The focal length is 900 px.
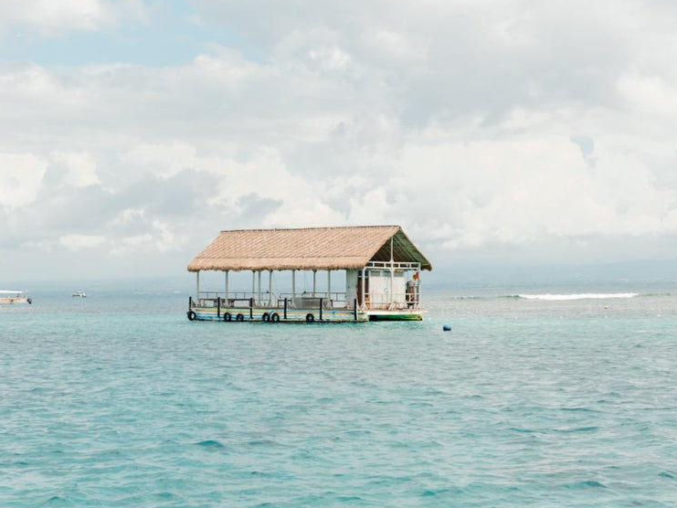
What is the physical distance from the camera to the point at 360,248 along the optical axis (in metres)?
52.1

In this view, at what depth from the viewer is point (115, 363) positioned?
3465 cm

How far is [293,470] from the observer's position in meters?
15.5

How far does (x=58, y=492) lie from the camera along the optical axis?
45.5 ft

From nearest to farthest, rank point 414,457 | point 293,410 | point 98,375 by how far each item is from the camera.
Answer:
1. point 414,457
2. point 293,410
3. point 98,375

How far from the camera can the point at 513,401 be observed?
22924 mm

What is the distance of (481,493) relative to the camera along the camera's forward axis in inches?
544

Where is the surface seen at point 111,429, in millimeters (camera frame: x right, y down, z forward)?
(-4865, 3761, 19200)

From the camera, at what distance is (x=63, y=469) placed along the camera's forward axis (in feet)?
50.6

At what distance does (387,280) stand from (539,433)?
3625cm

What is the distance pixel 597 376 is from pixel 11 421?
17417 millimetres

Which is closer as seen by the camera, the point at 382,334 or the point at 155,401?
the point at 155,401

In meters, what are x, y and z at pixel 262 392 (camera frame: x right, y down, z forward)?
(-2.11, 3.84, 24.98)

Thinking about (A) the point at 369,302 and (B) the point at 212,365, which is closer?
(B) the point at 212,365

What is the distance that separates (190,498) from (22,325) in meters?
57.4

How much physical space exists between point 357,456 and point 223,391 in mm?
9502

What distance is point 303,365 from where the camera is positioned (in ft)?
105

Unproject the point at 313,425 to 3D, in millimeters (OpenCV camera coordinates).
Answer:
(-538, 3719, 19600)

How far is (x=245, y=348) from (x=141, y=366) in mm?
7420

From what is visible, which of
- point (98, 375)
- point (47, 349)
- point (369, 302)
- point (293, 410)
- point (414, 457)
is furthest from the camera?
point (369, 302)

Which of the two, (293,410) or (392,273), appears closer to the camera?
(293,410)

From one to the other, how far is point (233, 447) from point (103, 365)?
58.9ft

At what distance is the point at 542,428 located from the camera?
18.9 meters
